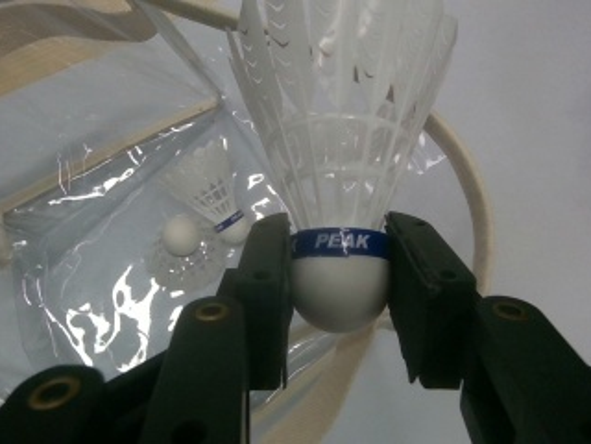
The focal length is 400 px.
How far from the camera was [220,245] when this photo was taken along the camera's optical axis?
0.324 metres

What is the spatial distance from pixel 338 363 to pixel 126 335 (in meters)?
0.205

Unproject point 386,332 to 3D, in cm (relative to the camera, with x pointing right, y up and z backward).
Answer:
(7.9, -9.5, -34.7)

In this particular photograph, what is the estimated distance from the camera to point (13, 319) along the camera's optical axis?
0.297m

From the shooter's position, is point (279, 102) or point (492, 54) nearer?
point (279, 102)

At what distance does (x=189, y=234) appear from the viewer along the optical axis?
0.259 m

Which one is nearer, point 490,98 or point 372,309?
point 372,309

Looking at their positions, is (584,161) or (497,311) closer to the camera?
(497,311)

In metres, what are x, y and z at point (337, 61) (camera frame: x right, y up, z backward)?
(0.009, 0.034, -0.084)

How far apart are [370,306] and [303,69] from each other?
0.178ft

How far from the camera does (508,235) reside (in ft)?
1.288

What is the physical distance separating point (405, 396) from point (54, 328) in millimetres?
285

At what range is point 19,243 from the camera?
0.303 meters

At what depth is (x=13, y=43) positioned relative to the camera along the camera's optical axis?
221mm

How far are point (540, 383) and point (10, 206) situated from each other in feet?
1.187

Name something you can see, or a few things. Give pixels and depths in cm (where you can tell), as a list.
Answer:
- feathered shuttlecock (342, 111): 8.4 cm
- clear plastic bag (93, 139)

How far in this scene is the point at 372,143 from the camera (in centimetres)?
8.5

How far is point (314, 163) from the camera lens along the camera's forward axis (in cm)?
8.7
